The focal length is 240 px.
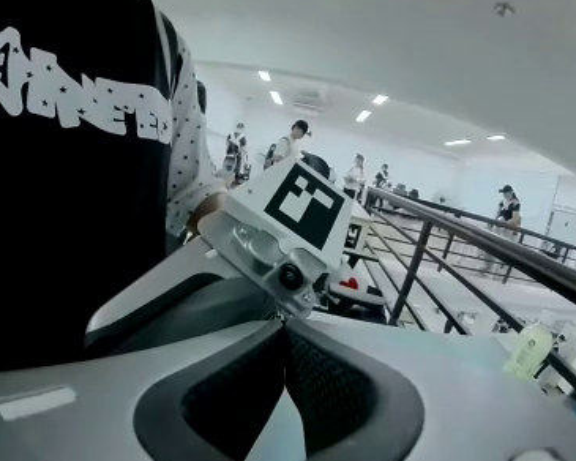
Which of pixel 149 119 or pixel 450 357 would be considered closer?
pixel 149 119

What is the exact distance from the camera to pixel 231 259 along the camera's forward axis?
0.156 m

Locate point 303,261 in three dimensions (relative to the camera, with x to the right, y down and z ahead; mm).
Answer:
(11, 22, 169)

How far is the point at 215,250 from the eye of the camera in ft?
0.521

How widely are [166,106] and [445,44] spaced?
3.450m

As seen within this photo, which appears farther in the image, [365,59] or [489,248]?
[365,59]

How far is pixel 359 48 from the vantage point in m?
2.355

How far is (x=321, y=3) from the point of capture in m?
2.166

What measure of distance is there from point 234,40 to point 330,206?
3499 millimetres

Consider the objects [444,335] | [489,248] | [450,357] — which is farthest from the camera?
[489,248]

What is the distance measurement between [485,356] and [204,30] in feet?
13.245

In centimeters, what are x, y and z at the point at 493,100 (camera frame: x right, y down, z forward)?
(268.0, -160.7, 224.8)

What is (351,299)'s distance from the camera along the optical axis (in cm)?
97.0

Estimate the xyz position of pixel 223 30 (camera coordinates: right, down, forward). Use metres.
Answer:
(-0.879, -2.655, 2.500)

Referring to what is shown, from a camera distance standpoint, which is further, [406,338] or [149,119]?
[406,338]

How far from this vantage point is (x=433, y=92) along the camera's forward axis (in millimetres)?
2416

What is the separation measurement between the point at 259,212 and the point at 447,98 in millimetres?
3436

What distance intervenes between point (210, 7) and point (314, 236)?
3.870 metres

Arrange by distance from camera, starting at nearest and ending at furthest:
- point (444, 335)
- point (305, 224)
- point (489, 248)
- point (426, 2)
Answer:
1. point (305, 224)
2. point (444, 335)
3. point (489, 248)
4. point (426, 2)

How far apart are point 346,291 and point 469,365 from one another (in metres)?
0.583

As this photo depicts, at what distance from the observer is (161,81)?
27.9 centimetres

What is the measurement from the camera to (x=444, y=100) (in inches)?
95.53

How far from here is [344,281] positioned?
116.8 cm
